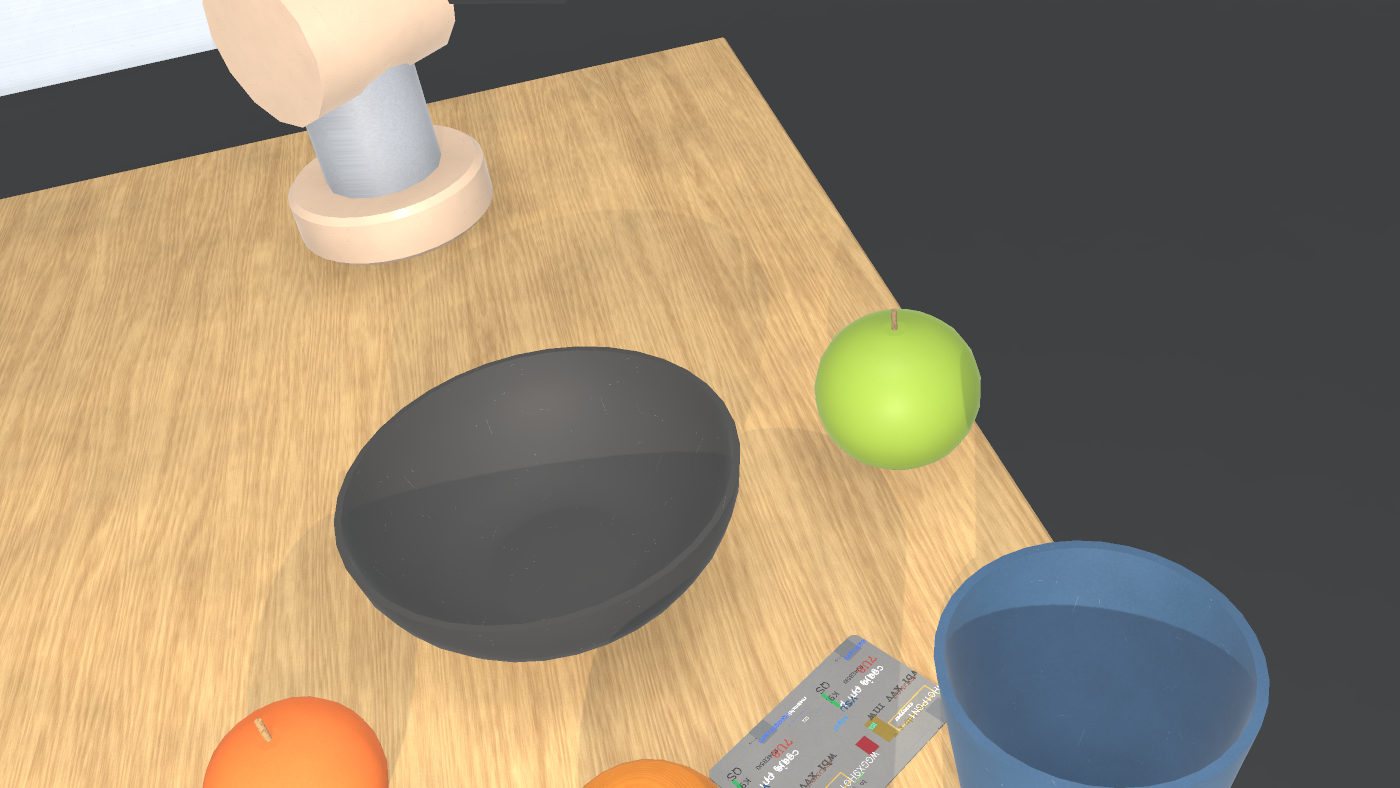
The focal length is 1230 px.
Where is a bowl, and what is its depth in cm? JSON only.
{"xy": [541, 502], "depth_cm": 57.6}
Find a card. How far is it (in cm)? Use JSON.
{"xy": [839, 726], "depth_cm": 46.4}
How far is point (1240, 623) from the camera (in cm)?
34.3
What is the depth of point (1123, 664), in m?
0.390
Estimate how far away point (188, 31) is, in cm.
357.0
